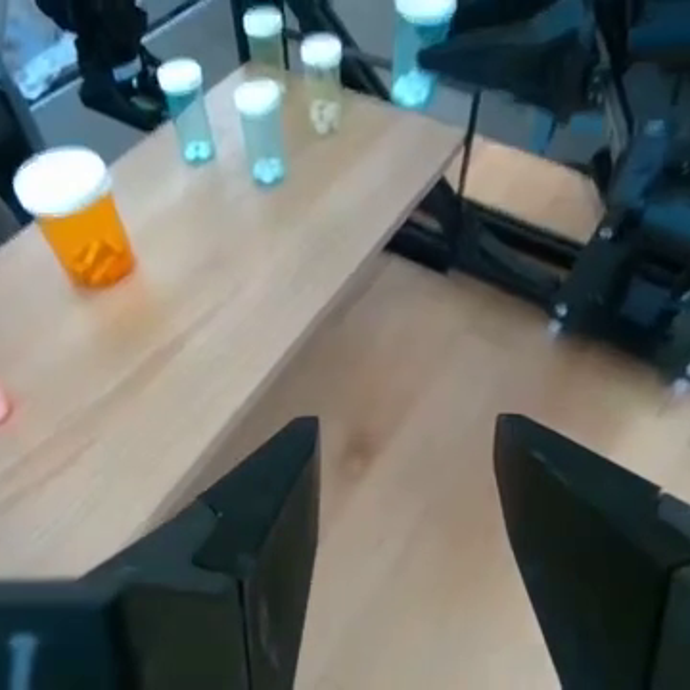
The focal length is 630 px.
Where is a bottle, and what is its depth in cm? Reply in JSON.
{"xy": [255, 96], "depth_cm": 37.7}
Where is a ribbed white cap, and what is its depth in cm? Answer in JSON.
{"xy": [60, 184], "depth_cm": 31.2}
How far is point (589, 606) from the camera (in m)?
0.075
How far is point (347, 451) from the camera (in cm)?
45.5
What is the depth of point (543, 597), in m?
0.087
